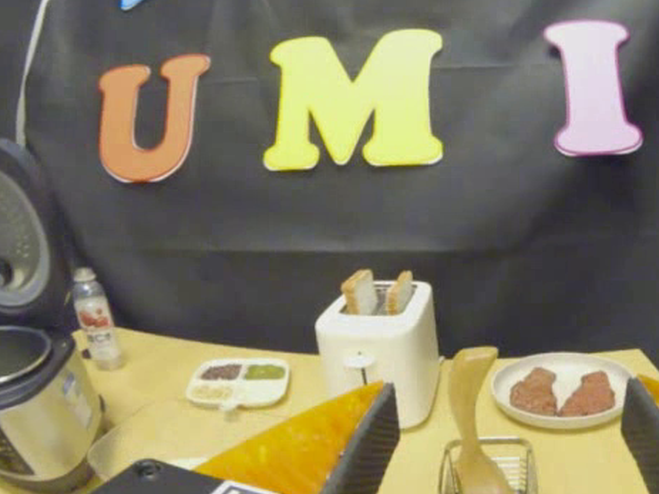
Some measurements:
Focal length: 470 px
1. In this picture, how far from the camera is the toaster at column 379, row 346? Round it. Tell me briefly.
Close to 53 cm.
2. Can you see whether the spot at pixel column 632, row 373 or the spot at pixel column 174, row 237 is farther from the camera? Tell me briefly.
That's the spot at pixel column 174, row 237.
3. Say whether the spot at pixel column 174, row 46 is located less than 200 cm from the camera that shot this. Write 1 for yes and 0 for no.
1
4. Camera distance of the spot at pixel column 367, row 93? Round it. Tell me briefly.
85 cm, roughly.
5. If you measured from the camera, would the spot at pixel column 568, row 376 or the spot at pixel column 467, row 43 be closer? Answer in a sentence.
It looks like the spot at pixel column 568, row 376 is nearer.
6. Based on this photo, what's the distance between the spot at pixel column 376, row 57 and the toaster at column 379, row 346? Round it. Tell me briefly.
Close to 63 cm.
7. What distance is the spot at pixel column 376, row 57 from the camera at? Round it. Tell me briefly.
It's roughly 84 cm from the lens.
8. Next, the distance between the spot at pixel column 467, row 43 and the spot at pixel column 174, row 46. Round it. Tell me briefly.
The distance is about 67 cm.
